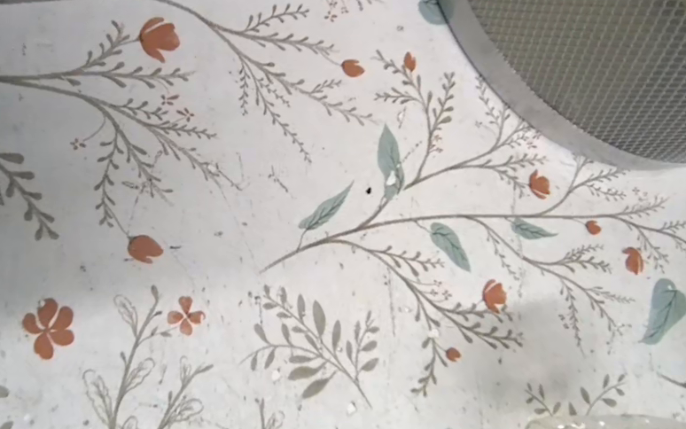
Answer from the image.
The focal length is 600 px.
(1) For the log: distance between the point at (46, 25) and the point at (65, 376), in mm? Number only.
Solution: 114
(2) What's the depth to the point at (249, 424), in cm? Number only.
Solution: 20.7
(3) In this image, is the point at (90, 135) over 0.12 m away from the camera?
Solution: Yep
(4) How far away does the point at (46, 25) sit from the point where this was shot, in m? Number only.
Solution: 0.195
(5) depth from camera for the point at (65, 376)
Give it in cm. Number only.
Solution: 18.1
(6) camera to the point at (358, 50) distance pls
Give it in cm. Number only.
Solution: 25.2
